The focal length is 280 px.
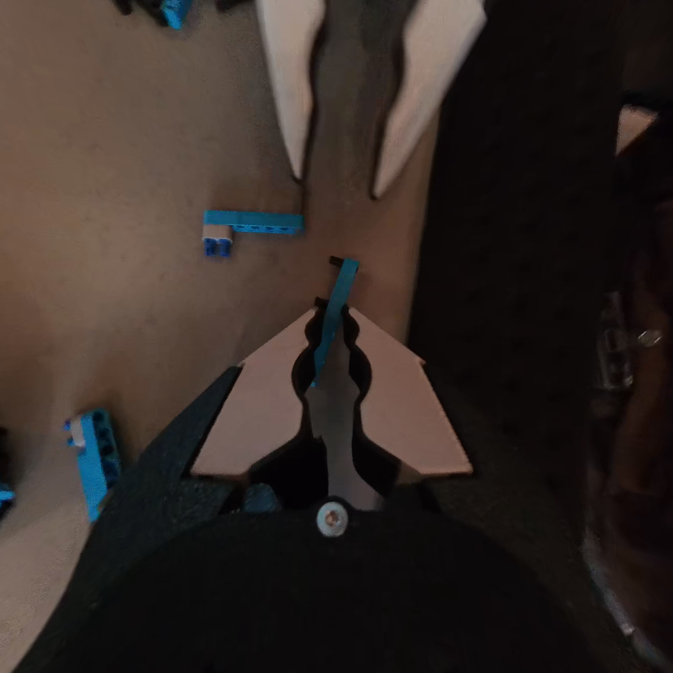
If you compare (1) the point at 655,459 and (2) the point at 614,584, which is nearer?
(1) the point at 655,459

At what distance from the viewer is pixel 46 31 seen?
163 mm

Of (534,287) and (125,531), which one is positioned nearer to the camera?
(125,531)

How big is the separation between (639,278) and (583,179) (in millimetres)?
101

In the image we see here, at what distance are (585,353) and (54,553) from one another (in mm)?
283

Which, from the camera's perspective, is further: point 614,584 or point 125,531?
point 614,584

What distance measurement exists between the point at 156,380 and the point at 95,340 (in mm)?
38

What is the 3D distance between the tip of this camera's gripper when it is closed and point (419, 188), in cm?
9.4

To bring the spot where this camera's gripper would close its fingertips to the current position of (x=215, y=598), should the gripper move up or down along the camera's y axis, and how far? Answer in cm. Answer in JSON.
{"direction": "down", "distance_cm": 5.4}

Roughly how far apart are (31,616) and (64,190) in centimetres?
21.2

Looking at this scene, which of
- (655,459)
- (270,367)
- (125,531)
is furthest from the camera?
(655,459)

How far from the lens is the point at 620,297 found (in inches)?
8.17

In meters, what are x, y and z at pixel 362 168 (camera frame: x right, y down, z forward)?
(0.016, -0.102, 0.171)

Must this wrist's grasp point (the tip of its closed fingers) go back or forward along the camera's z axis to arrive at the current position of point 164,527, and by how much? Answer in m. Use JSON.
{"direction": "back", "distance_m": 0.099}

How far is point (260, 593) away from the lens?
4.3cm

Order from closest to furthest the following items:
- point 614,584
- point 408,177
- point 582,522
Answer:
1. point 582,522
2. point 408,177
3. point 614,584

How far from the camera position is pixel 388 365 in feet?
0.309

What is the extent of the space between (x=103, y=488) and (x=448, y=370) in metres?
0.172

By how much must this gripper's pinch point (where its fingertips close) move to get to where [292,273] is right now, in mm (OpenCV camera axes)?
(-25, -21, 9)

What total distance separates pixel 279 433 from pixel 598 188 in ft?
0.691

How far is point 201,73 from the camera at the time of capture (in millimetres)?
169

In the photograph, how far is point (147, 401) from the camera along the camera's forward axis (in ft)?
0.484

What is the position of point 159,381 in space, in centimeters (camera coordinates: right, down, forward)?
(-9.3, 2.4, 14.9)

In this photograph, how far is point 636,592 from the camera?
0.212 meters

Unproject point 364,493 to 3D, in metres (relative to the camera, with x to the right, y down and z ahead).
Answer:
(0.015, 0.085, 0.152)

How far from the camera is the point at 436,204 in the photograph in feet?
0.536

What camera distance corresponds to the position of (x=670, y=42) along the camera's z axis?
0.640 feet
